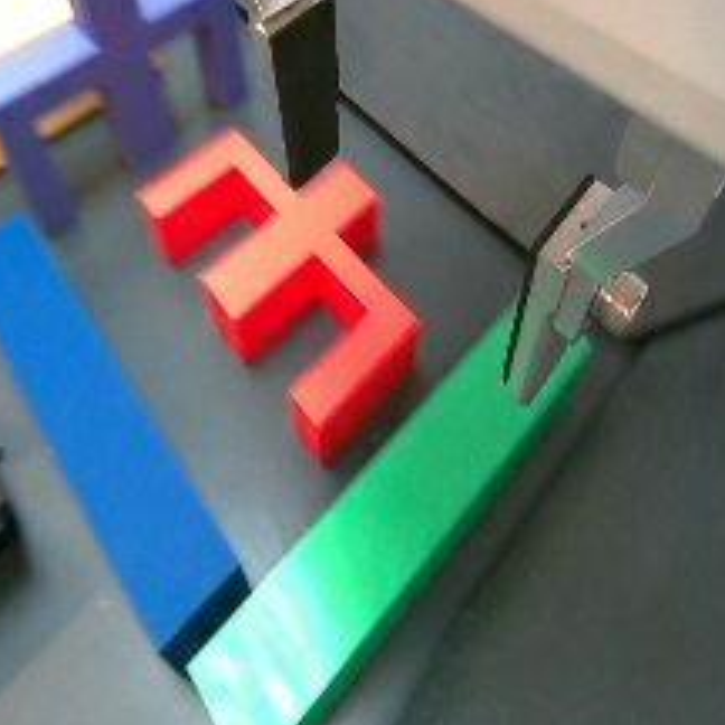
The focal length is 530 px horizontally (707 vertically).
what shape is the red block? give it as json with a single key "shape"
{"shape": "like a letter e, with three prongs and a stub on the back"}
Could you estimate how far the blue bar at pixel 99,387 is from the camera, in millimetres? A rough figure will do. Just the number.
238
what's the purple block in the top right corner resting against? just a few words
the purple block is top left, not top right
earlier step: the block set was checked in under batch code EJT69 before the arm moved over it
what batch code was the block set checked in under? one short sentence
the block set was checked in under batch code EJT69.
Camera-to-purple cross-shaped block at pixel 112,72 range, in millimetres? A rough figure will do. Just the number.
312
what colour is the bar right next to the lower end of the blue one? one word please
green
